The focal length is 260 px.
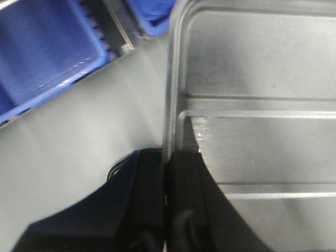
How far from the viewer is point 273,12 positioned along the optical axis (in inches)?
4.95

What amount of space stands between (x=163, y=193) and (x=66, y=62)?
815 millimetres

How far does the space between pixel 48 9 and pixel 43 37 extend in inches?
3.34

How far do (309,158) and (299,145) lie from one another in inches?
0.45

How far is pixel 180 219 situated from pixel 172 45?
77mm

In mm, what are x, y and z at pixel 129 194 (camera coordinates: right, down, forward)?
(-10, 24, 78)

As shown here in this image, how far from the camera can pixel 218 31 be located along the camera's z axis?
0.124 m

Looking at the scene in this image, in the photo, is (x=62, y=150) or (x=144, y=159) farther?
(x=62, y=150)

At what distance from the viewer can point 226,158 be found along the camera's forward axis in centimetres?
14.8

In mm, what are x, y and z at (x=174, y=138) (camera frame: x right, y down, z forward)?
(5, 11, 115)

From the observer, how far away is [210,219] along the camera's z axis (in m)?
0.068

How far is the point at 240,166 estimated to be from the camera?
15.1 cm

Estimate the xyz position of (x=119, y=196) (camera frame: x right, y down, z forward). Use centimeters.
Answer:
(-1.2, 2.4, 7.6)

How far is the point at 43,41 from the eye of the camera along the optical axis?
79.5cm

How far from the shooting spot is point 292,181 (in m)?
0.156

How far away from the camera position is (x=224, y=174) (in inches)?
5.94

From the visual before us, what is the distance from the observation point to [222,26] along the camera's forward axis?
4.85 inches

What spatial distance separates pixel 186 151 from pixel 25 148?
92.7cm

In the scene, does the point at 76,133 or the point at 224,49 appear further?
the point at 76,133

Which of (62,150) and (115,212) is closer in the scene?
(115,212)

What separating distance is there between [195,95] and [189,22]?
3.5cm

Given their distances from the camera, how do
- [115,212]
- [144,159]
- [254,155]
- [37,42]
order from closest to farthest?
[115,212]
[144,159]
[254,155]
[37,42]

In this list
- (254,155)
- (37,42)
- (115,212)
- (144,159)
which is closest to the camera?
(115,212)
